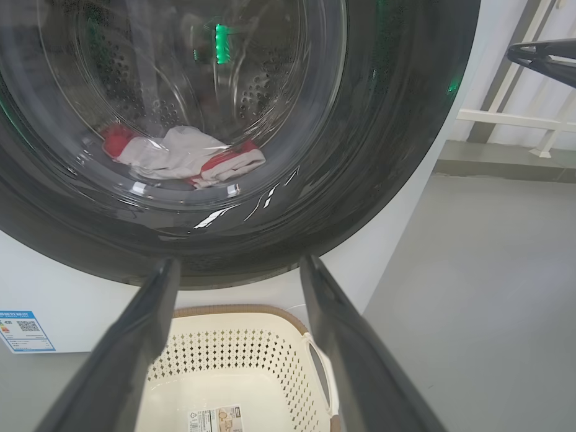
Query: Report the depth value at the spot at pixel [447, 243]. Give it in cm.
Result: 84.3
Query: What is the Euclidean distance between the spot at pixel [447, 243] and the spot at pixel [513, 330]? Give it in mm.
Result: 255
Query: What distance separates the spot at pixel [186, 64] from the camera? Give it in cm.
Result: 29.5
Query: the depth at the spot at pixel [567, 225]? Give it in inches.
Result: 39.8
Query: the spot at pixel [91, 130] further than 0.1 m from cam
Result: yes
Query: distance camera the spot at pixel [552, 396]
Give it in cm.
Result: 53.6
